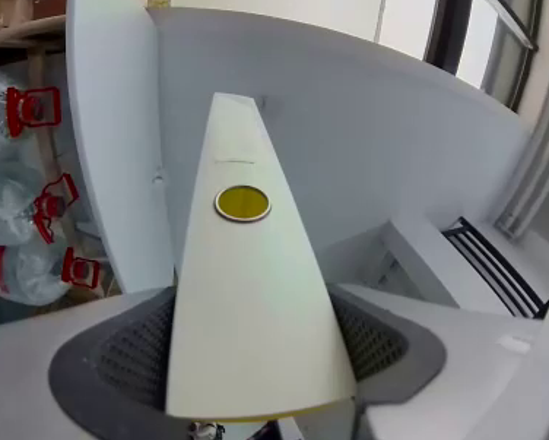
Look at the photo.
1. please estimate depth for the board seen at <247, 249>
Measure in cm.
10.2 centimeters
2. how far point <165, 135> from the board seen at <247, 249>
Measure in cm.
98.0 centimeters
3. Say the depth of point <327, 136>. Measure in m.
1.085 meters
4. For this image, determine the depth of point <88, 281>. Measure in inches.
25.2 inches
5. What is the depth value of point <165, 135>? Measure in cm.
86.8 centimeters
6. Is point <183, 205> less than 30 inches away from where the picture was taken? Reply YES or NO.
NO
